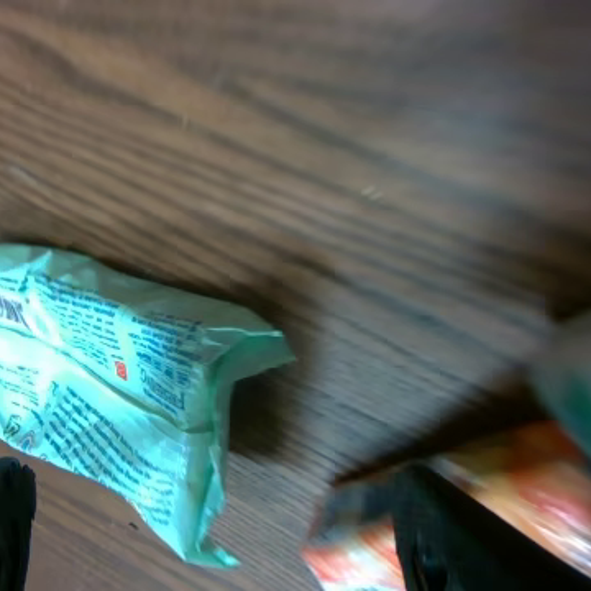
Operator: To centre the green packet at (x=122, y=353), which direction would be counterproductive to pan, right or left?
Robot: right
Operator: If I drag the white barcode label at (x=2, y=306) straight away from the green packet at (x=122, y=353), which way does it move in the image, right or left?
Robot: left
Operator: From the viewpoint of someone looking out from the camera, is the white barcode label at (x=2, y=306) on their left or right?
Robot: left
